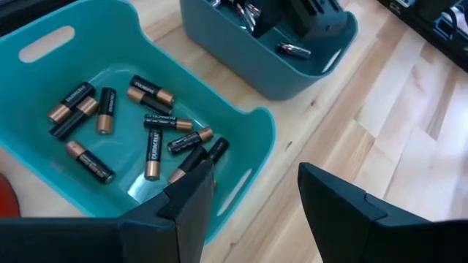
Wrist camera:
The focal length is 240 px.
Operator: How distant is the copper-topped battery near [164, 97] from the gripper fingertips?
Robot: Approximately 18.0 centimeters.
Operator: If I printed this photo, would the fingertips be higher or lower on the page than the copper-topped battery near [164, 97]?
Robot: Lower.
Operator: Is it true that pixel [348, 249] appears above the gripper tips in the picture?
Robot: No.
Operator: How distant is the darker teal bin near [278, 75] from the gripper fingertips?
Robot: Approximately 16.7 centimeters.
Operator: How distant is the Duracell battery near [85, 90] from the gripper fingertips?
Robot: Approximately 21.4 centimeters.
